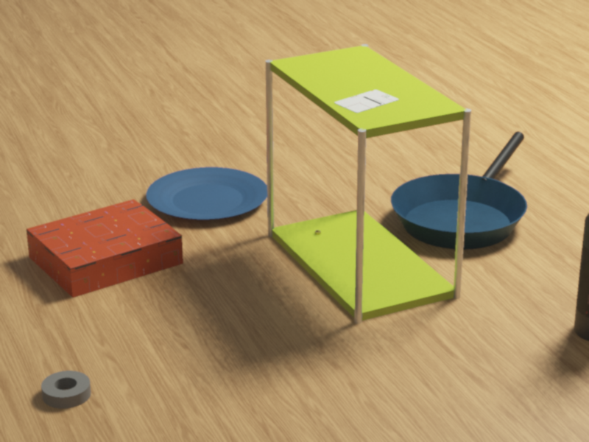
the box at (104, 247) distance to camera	7.3 feet
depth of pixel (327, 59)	7.4 feet
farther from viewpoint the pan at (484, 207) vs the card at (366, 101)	the pan
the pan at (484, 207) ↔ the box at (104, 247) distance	2.3 feet
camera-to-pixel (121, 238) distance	7.4 feet
